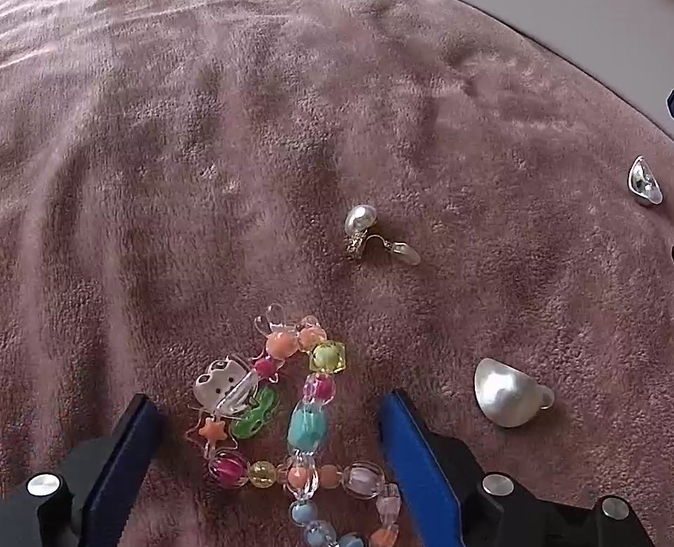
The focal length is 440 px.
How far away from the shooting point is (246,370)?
0.127 m

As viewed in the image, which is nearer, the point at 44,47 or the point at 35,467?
the point at 35,467

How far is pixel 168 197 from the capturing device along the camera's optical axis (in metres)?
0.155

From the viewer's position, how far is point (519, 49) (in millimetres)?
235

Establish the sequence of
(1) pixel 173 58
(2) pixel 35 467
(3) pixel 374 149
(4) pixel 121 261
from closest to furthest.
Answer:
(2) pixel 35 467 < (4) pixel 121 261 < (3) pixel 374 149 < (1) pixel 173 58

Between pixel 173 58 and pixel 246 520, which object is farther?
pixel 173 58

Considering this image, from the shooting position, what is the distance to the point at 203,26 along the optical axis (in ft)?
0.714

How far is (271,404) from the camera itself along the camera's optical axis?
12.3 centimetres

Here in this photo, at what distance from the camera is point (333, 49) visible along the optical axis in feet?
0.689

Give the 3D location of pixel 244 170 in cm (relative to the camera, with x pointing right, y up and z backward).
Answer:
(-3.5, 4.1, -16.4)

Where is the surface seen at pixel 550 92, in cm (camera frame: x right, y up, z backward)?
(12.6, 10.2, -21.3)

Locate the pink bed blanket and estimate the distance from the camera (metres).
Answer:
(118, 156), 0.162 metres

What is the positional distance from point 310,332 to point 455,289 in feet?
0.186

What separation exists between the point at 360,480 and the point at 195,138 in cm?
14.6

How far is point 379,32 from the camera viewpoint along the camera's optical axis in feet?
0.725

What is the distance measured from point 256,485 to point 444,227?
11.0 centimetres

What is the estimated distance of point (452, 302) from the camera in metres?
0.145

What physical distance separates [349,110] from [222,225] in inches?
3.17
